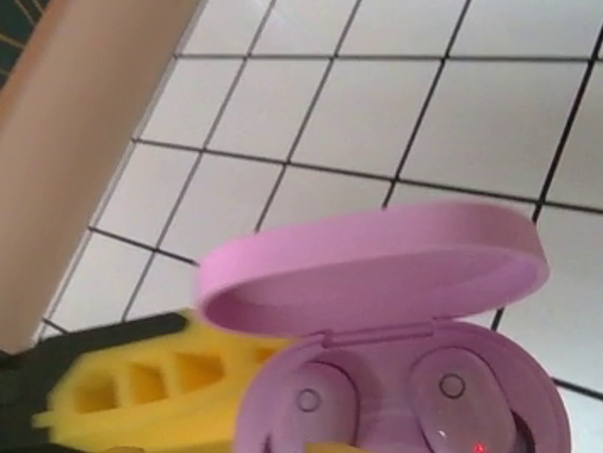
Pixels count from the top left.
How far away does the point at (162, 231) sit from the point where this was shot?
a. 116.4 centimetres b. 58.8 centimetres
b.

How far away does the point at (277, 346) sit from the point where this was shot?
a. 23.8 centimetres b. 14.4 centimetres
b.

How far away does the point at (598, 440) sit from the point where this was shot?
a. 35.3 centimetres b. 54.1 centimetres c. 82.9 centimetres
a.

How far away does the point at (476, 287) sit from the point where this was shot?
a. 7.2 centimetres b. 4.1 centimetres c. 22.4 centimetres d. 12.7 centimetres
d.

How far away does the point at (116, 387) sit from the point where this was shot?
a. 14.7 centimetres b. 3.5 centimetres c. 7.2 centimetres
a.

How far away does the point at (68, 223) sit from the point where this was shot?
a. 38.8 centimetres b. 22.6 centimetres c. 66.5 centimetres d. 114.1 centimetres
c.

